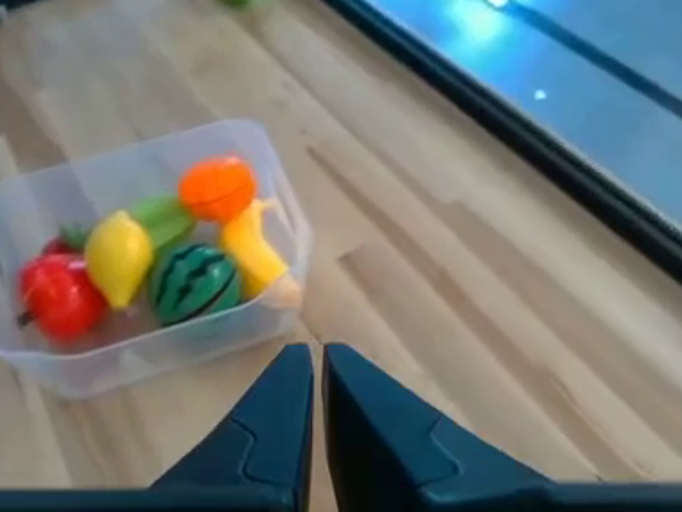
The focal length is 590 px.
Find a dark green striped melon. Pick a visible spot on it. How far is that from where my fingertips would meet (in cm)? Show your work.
Where the fingertips would meet: pixel (325, 367), depth ≈ 10.9 cm
Dark green striped melon: pixel (194, 281), depth ≈ 36.2 cm
Ahead = object depth - fingertip depth = 36.2 - 10.9 = 25.3 cm
Right of the fingertips ≈ -5.6 cm
Down from the fingertips ≈ -1.0 cm
Total distance = √(ahead² + right² + down²) = √(25.3² + (-5.6)² + (-1.0)²) = 25.9 cm
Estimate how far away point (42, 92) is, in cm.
60.2
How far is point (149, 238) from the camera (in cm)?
38.4
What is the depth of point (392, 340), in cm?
38.9
